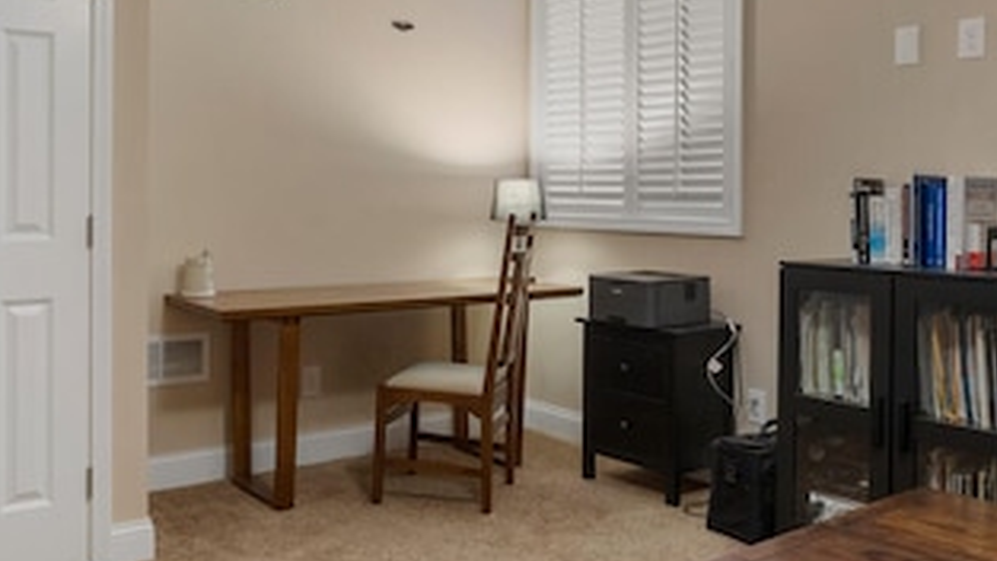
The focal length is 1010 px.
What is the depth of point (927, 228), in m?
3.20
